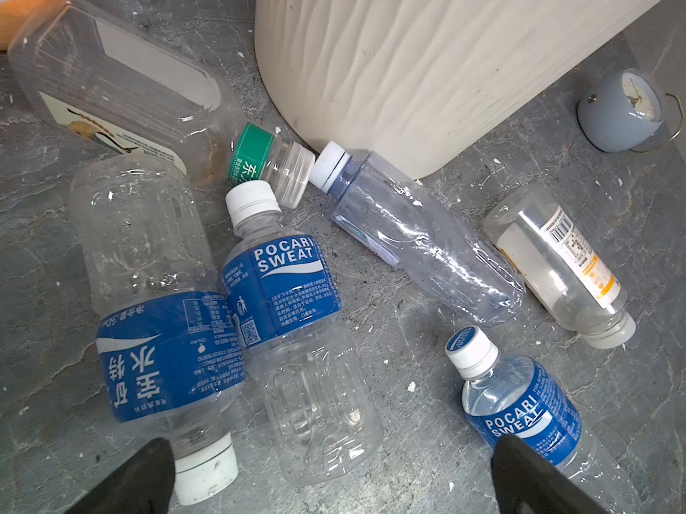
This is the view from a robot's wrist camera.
How far away does the Pocari bottle @ (282, 299) sit from the point where this was shot? Tell me briefly.
I'd say 17.1 cm.

Relative to my fingertips, how far to the side is the Pocari bottle @ (282, 299)? Tell me briefly.
Best guess: 2.5 cm left.

